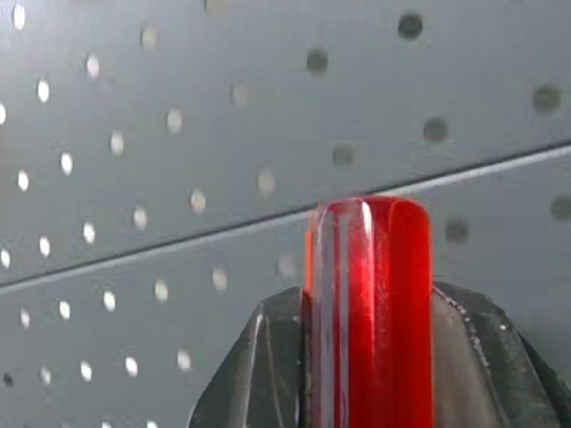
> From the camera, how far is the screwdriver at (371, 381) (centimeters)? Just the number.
8.1
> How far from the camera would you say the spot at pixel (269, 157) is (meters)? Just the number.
0.153
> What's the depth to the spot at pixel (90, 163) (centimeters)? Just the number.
18.7
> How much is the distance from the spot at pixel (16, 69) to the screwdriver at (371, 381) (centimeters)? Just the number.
17.2
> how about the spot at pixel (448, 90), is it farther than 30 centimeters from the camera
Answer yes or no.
no
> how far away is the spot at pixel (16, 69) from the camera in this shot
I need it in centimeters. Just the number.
19.8
